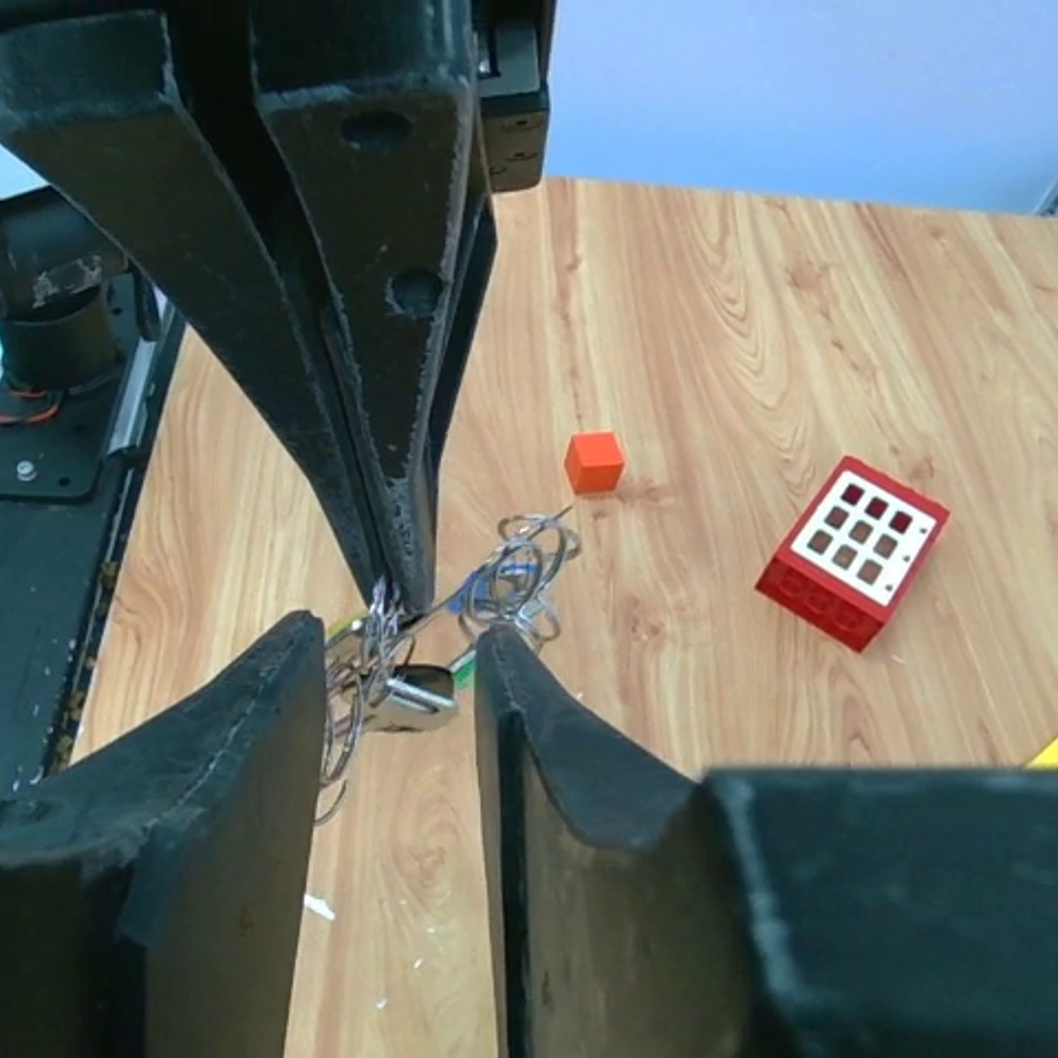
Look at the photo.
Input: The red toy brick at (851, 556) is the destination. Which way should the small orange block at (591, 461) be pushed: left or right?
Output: Right.
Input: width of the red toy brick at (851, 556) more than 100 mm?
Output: No.
